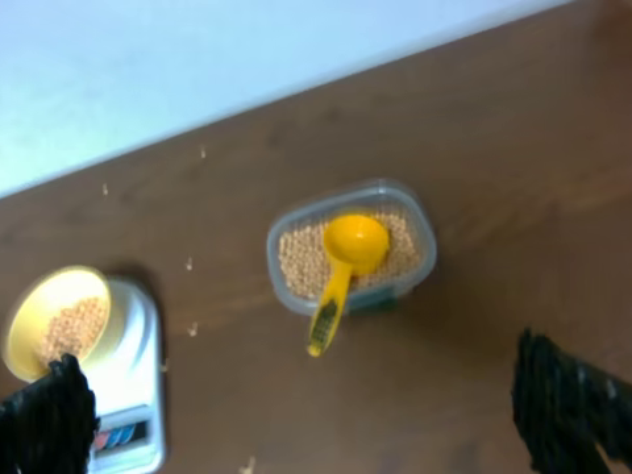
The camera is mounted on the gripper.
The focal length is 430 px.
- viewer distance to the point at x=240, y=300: 48.9 cm
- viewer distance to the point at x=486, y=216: 49.5 cm
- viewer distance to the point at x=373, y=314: 45.4 cm
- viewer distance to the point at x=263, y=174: 59.5 cm
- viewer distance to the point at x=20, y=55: 52.2 cm
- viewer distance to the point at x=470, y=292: 44.7 cm
